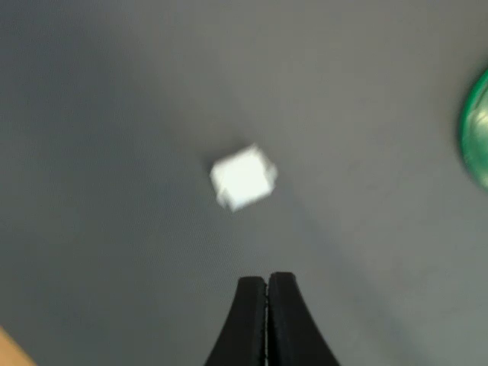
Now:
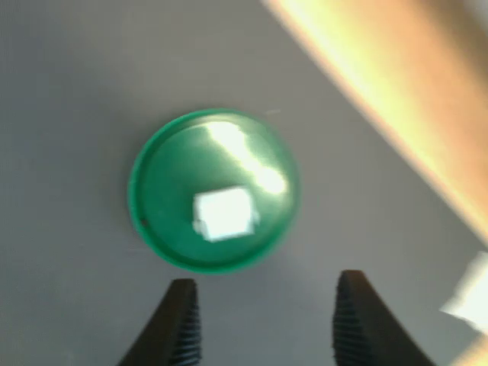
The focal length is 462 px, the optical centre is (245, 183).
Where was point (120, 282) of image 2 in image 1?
[415, 193]
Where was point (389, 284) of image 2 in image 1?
out of view
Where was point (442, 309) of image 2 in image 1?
out of view
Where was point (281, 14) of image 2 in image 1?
out of view
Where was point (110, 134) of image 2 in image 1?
[479, 45]
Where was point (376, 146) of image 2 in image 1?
out of view
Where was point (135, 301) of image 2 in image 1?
[419, 216]
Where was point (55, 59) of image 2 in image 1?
out of view
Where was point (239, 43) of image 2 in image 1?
out of view
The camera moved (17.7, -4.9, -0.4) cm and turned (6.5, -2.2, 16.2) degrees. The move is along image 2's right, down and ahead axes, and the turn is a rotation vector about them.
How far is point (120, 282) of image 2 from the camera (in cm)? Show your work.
Same point in image 1: (415, 193)
Lens distortion: small
With the camera's turn undone = (415, 193) rotated by (-6.5, 2.2, -16.2) degrees = (439, 194)
Parallax in x = 439 - 120 = 319 px
Pixels from centre = 439 - 245 = 194 px
Depth = (focal length * move right - pixels from centre * move ahead) / parallax = (462 * 17.7 - 194 * (-0.4)) / 319 = (8177.4 - (-77.6)) / 319 = 8255 / 319 = 25.9 cm
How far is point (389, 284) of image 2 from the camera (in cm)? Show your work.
Same point in image 1: out of view, so can't triangulate
Estimated depth: about 27.8 cm
